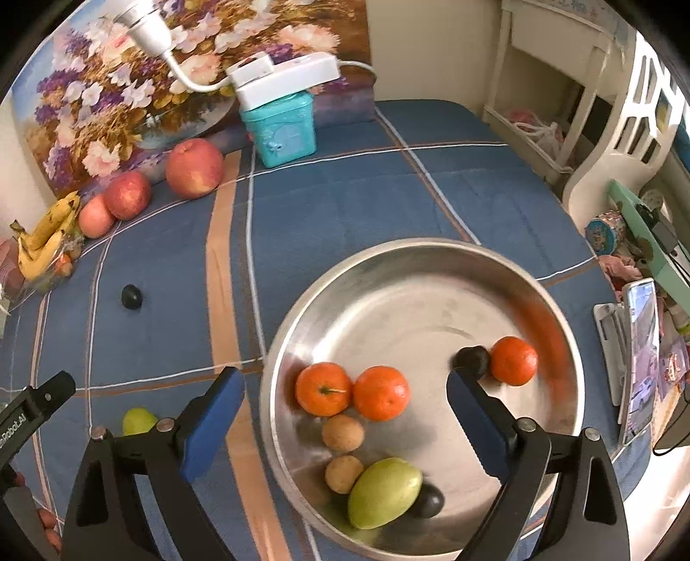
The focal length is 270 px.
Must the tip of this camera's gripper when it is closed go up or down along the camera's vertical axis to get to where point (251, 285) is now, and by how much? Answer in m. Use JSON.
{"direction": "up", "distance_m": 0.046}

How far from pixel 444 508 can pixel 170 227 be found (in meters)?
0.387

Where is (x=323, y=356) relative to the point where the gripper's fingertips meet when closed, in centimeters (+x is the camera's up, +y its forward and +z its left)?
(-0.7, 5.8, 1.6)

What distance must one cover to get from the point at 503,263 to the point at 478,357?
3.09 inches

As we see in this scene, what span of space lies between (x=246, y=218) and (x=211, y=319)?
0.111 m

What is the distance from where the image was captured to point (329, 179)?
0.896 feet

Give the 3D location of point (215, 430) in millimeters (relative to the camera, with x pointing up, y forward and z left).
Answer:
(-47, 76, 45)

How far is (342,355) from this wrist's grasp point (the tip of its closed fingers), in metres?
0.062

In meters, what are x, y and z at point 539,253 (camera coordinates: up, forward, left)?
(0.045, 0.221, -0.205)

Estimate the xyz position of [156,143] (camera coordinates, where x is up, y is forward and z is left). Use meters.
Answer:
(0.228, 0.271, 0.278)

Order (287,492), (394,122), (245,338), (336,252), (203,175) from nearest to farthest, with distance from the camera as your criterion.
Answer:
(287,492)
(245,338)
(336,252)
(203,175)
(394,122)

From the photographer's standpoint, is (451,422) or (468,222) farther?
(468,222)

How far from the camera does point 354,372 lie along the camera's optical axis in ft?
0.608

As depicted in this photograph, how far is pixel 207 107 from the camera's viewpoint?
261mm

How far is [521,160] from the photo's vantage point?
0.295m

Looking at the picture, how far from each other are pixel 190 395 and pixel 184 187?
234mm

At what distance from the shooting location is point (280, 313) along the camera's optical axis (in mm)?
208

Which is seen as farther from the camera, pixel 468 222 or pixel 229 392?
pixel 468 222

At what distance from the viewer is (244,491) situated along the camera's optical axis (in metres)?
0.148

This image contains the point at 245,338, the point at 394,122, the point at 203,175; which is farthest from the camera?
the point at 394,122

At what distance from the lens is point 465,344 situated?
7.47 inches

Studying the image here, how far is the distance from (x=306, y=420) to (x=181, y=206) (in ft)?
0.958

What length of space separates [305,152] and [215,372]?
27.0 cm

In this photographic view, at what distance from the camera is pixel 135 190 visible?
0.261 metres

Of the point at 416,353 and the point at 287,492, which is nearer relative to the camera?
the point at 287,492

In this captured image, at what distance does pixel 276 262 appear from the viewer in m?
0.228

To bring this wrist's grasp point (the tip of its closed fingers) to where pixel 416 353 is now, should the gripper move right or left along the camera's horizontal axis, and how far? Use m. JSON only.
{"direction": "right", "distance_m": 0.053}
